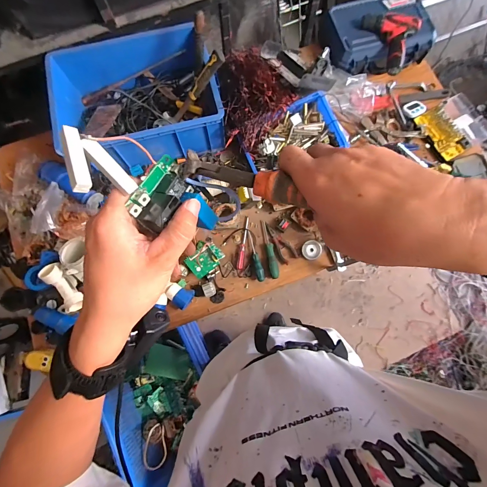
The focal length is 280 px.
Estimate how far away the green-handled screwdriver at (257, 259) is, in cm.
87.5
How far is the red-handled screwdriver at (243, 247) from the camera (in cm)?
88.8
